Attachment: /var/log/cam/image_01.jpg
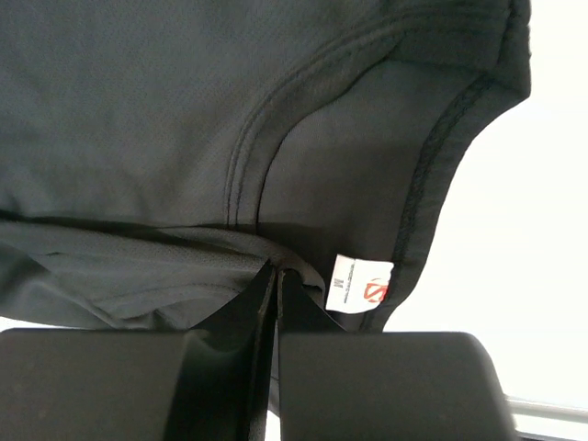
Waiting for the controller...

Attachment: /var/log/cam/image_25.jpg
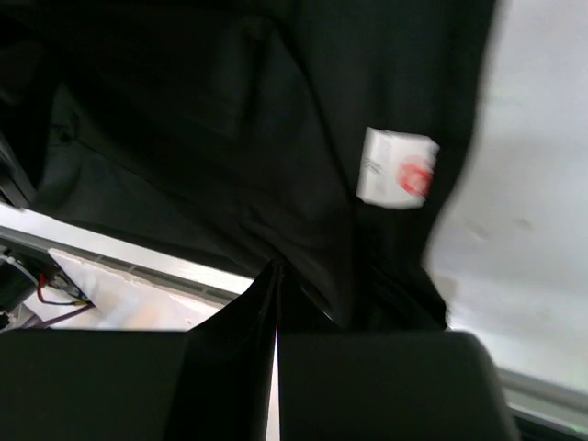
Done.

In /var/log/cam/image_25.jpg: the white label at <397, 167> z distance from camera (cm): 14
